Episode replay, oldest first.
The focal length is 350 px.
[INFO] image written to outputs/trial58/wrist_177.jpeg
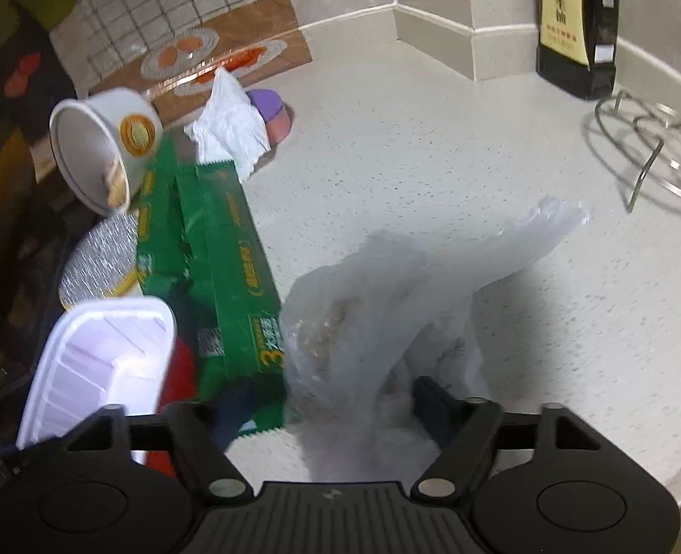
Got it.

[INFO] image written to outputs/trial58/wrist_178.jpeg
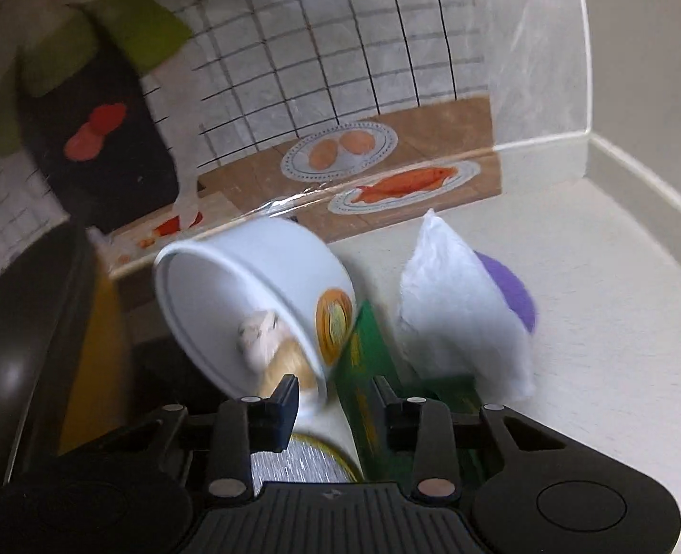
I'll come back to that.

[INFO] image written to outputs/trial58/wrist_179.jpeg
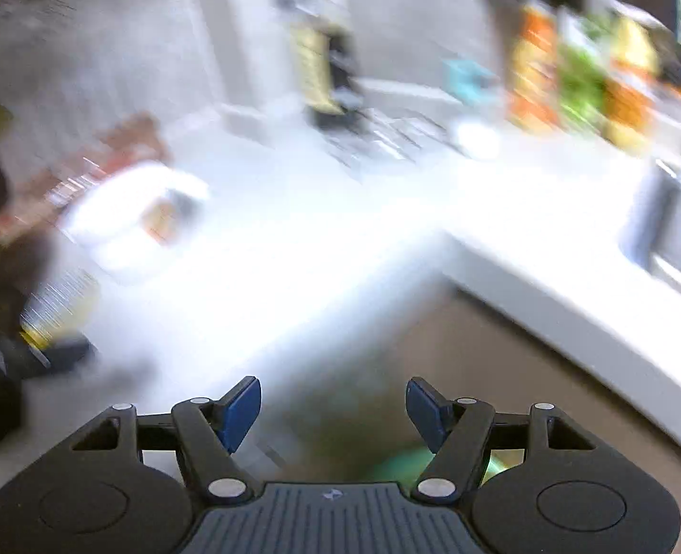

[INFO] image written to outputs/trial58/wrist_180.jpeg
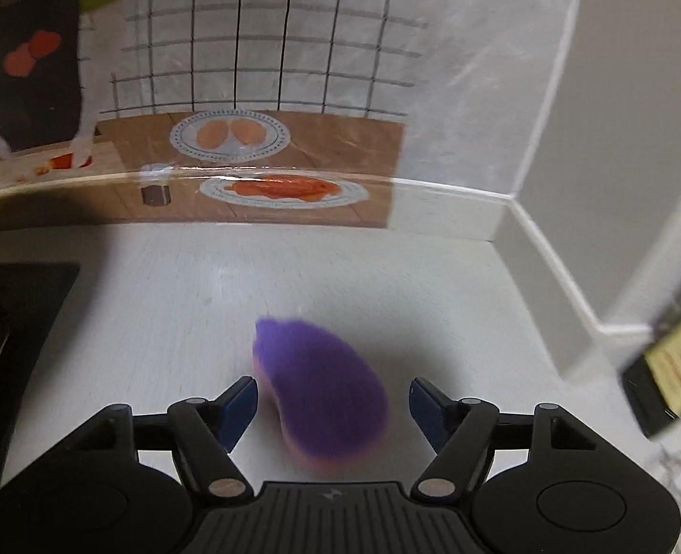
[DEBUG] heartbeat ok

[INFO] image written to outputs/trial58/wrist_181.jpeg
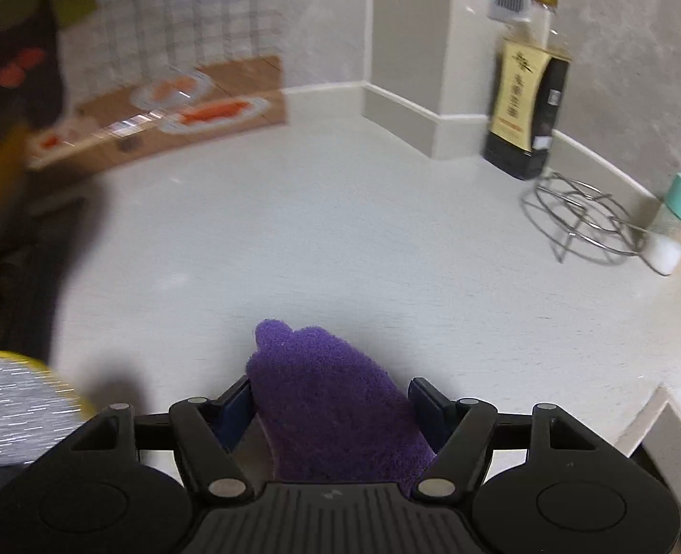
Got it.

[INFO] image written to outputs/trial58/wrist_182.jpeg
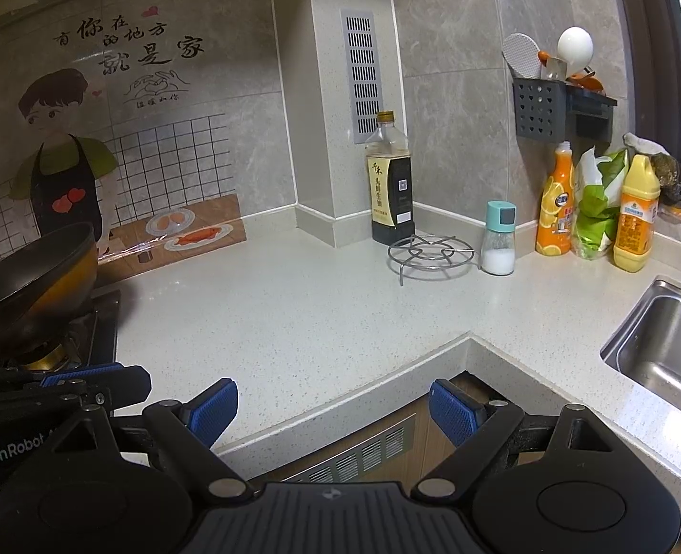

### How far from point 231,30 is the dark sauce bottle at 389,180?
52.1 cm

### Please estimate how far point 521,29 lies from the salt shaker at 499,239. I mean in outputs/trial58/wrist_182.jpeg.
39.3 cm

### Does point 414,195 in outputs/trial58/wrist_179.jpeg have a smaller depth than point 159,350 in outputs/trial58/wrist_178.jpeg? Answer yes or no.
No

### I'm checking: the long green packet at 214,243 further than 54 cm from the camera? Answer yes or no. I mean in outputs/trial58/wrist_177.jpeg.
No

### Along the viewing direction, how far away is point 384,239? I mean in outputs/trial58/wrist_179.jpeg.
30.8 cm

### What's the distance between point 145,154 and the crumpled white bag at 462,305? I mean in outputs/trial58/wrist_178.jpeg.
32.4 cm

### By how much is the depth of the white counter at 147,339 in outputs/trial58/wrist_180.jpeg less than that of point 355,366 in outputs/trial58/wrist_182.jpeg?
15.8 cm

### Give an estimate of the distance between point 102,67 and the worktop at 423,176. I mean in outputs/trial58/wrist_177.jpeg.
46.2 cm

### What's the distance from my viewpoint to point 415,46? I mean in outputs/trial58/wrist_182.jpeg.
62.0 cm

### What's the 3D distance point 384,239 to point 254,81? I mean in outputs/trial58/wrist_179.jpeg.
40.2 cm

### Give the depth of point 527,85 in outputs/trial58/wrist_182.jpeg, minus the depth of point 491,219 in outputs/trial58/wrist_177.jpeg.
24.9 cm

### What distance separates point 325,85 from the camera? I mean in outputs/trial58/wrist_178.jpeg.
29.8 cm

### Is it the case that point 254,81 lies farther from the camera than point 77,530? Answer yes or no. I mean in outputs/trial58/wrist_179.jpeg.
Yes

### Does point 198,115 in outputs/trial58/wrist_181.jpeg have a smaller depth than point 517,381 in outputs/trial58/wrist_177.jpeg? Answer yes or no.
No

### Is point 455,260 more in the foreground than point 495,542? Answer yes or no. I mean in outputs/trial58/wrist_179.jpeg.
No

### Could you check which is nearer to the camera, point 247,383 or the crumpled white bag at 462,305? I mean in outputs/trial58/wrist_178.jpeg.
The crumpled white bag at 462,305

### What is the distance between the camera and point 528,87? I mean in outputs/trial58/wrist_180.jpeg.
29.8 cm

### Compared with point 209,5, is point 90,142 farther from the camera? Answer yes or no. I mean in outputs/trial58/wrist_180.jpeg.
Yes

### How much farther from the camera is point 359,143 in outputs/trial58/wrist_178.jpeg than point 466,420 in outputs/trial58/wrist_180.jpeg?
25.9 cm

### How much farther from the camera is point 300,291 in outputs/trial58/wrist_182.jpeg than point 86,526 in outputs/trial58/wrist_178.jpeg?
54.5 cm

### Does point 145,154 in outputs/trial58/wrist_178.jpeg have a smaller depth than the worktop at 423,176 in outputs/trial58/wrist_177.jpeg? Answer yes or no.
No

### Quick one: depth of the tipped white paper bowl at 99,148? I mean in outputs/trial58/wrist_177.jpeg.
33.3 cm

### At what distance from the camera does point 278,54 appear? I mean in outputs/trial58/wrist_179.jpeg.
50.9 cm

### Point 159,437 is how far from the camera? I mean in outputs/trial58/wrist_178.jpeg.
6.7 cm

